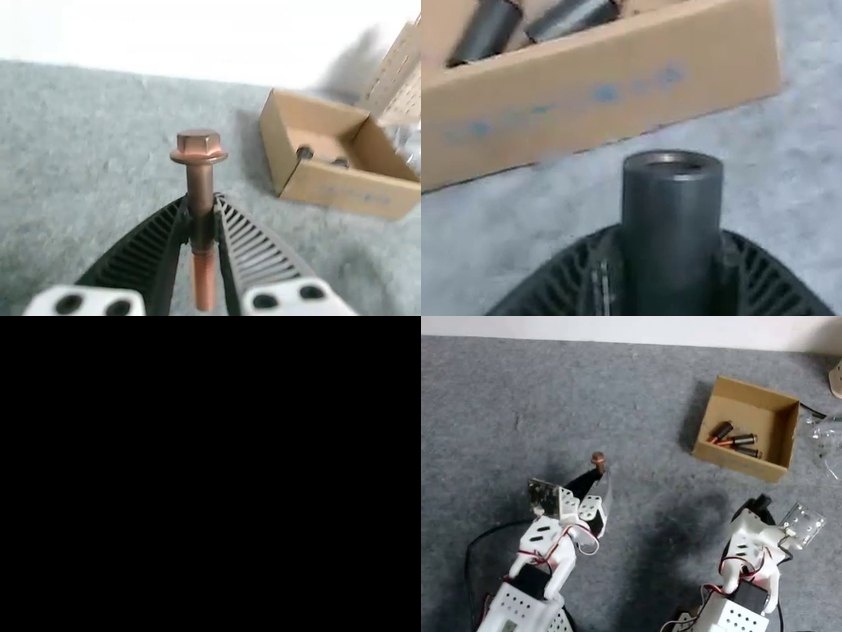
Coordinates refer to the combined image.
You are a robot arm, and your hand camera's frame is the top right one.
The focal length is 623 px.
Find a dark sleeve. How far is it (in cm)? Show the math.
Location: (666, 244)
Edges: (620, 251), (722, 259)
Size in the image = √((722 − 620)² + (259 − 251)²) = 102 px
Actual size ≈ 1.9 cm
Distance from the camera = focal length × actual size / size in the image = 623 × 1.9 / 102 = 11.6 cm
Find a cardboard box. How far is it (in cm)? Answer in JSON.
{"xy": [560, 107], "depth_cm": 20.8}
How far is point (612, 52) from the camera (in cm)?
19.3
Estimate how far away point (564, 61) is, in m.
0.192
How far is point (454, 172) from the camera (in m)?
0.224
